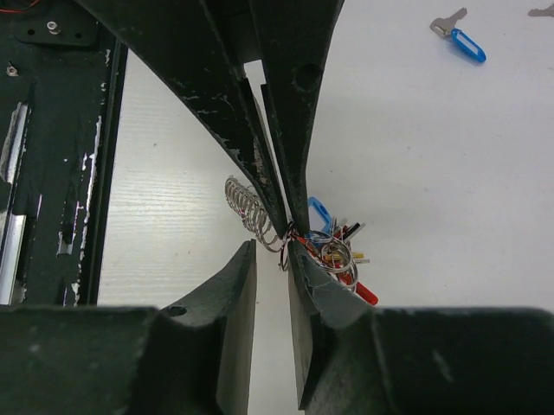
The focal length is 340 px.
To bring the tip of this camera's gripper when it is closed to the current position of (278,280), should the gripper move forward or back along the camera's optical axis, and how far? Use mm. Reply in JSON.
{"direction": "forward", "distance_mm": 127}

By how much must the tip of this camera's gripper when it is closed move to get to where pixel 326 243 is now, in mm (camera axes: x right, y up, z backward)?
(25, 1, -9)

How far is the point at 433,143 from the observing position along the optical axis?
1.059 ft

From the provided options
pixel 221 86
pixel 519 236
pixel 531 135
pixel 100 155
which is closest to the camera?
pixel 221 86

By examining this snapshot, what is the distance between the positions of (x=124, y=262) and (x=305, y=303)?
0.23 metres

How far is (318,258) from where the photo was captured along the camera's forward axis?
0.512 feet

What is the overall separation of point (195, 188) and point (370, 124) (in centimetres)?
17.3

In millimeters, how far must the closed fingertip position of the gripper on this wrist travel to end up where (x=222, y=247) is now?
137

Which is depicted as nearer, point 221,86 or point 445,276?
point 221,86

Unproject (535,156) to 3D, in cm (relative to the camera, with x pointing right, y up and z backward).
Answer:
(25.6, 5.1, -33.1)

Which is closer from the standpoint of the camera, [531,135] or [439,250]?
[439,250]

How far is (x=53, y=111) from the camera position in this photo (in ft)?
0.95

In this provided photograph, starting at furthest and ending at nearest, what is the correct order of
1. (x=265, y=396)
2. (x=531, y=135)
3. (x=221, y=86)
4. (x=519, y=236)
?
(x=531, y=135), (x=519, y=236), (x=265, y=396), (x=221, y=86)

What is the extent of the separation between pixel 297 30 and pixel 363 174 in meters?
0.24

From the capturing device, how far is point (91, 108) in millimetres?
295

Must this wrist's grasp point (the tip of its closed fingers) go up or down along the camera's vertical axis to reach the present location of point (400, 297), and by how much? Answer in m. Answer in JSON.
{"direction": "down", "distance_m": 0.059}

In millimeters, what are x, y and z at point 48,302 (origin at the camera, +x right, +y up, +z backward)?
(-173, -71, -254)

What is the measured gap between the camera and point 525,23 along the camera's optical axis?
0.37 metres

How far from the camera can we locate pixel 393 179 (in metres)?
0.31

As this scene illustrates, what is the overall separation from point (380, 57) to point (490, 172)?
156 mm

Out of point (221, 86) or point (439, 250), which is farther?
point (439, 250)

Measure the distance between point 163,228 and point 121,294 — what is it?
0.06 metres

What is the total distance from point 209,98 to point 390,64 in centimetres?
30.6

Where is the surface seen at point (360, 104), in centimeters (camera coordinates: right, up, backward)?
(8.1, 10.1, -32.5)

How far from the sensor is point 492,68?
13.82 inches

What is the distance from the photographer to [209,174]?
293 millimetres

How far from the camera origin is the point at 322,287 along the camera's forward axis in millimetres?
92
